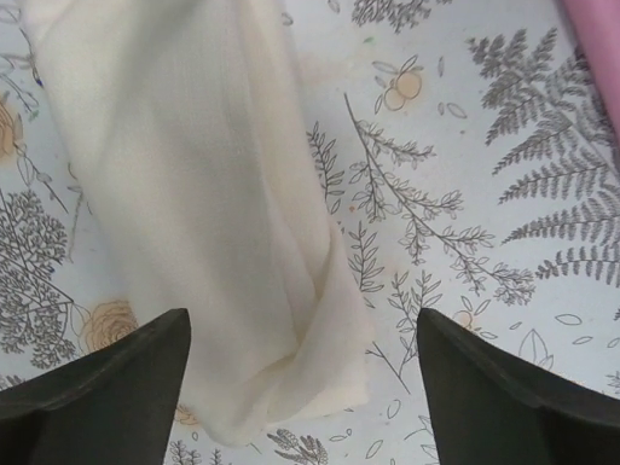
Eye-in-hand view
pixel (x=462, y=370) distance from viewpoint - 4.2 in
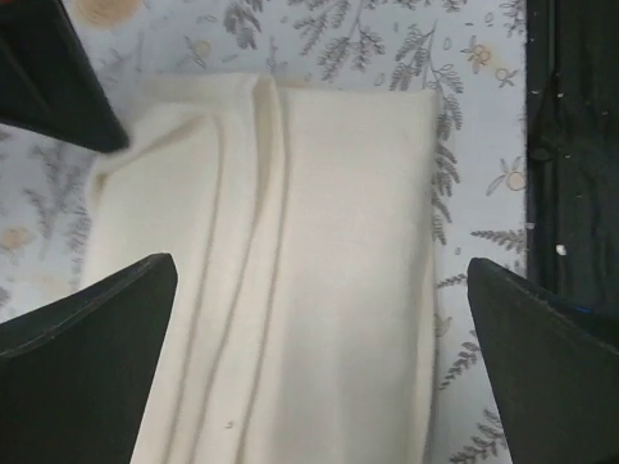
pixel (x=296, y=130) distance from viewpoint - 9.6 in
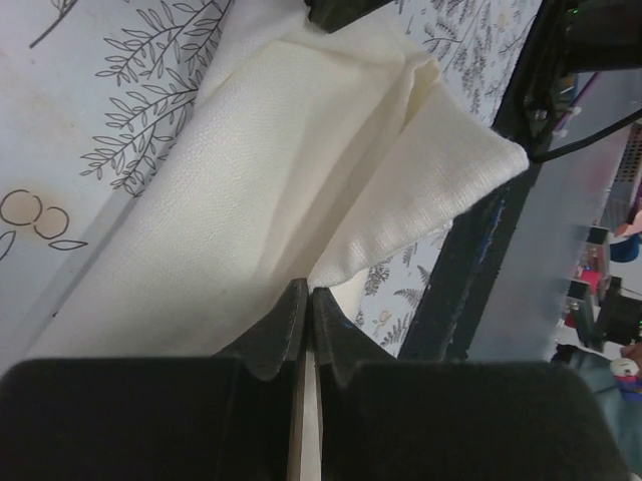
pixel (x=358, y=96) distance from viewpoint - 6.3 in
